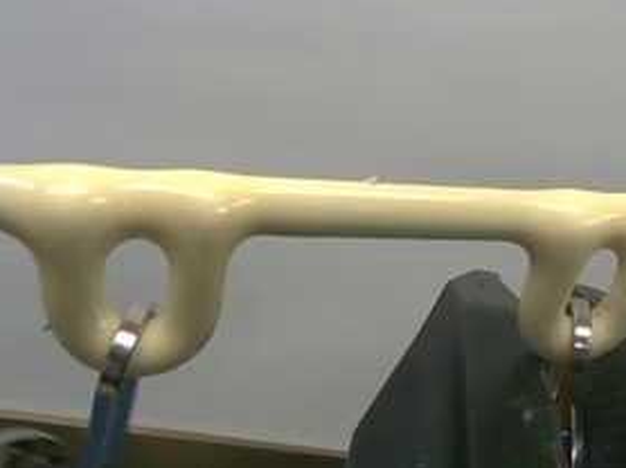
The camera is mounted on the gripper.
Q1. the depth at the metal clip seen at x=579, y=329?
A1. 8 centimetres

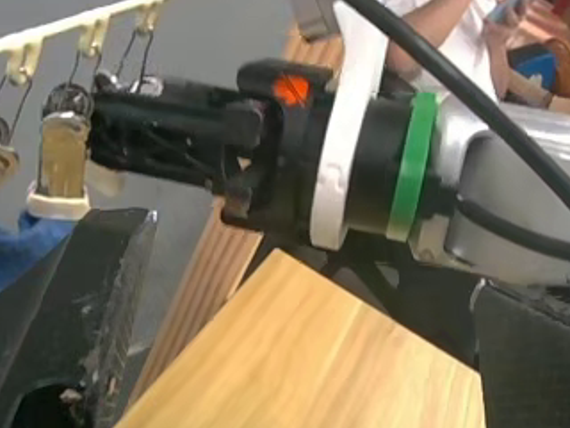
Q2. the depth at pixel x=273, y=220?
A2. 24 centimetres

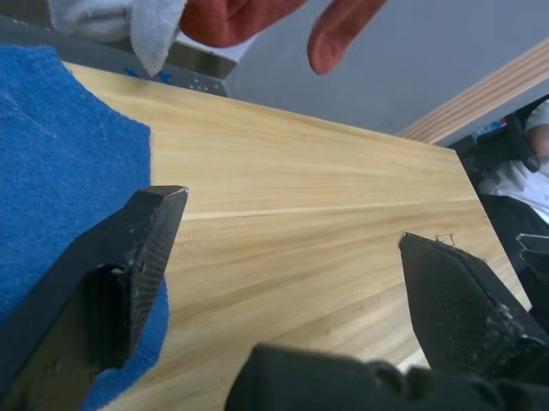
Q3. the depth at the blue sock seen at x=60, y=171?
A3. 16 centimetres

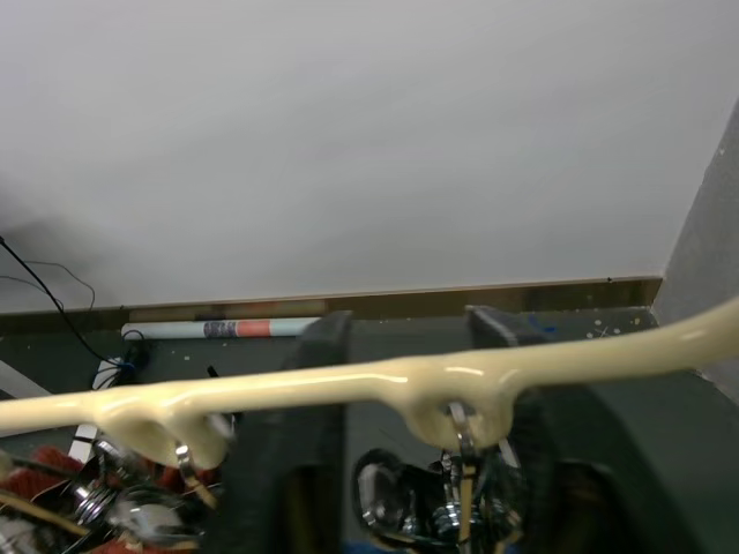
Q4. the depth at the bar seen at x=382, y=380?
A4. 7 centimetres

